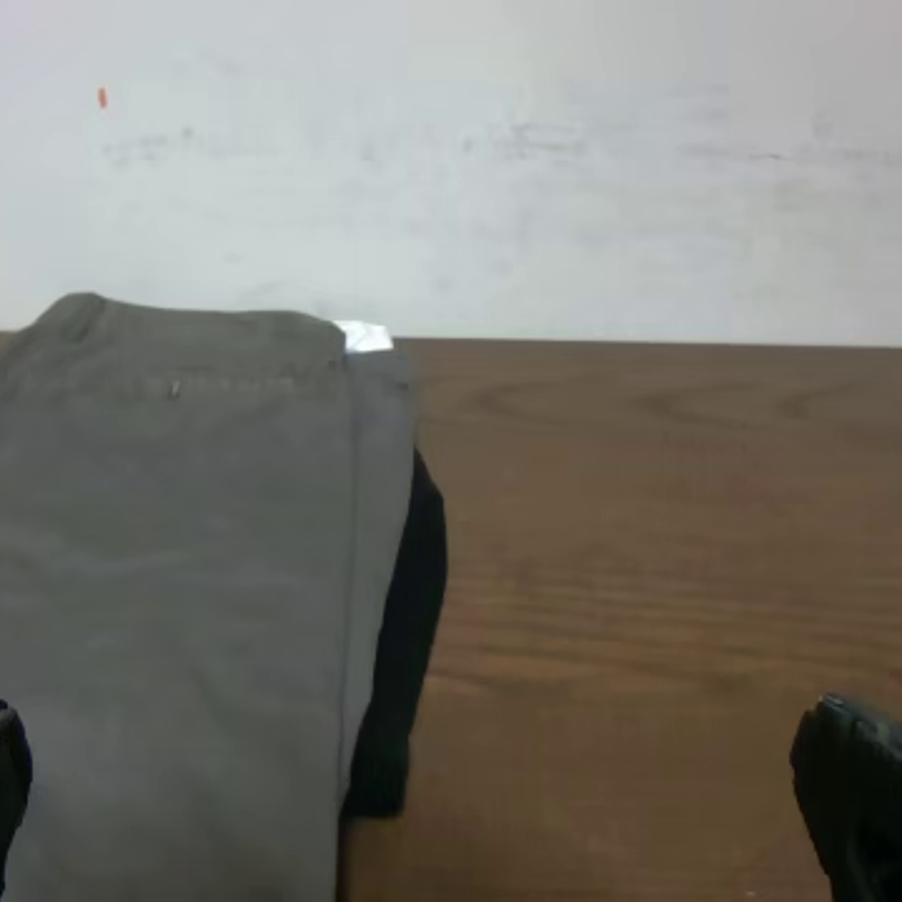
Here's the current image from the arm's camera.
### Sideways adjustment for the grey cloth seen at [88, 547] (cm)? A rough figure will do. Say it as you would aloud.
Left: fourteen centimetres

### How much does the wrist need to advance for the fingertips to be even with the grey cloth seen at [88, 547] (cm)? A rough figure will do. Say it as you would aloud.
Twenty-two centimetres

